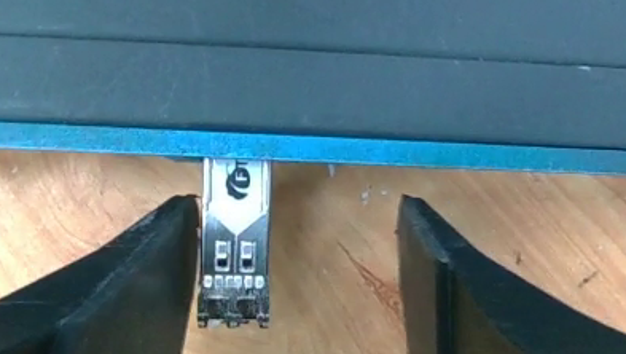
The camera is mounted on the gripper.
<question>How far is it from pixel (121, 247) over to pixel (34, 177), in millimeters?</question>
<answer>64</answer>
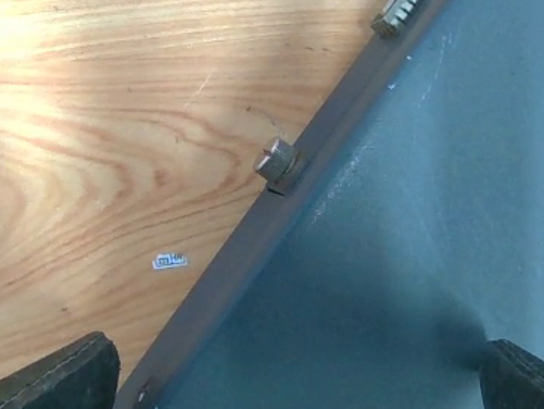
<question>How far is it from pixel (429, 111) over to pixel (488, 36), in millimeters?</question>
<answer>21</answer>
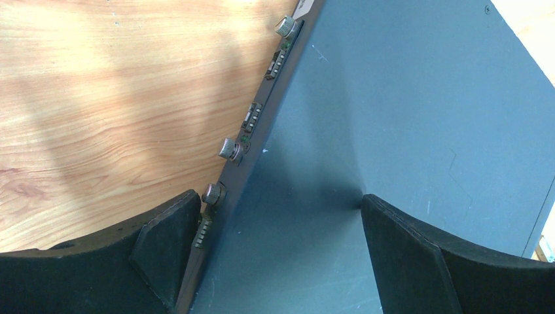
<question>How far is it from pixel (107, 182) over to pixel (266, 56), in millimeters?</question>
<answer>104</answer>
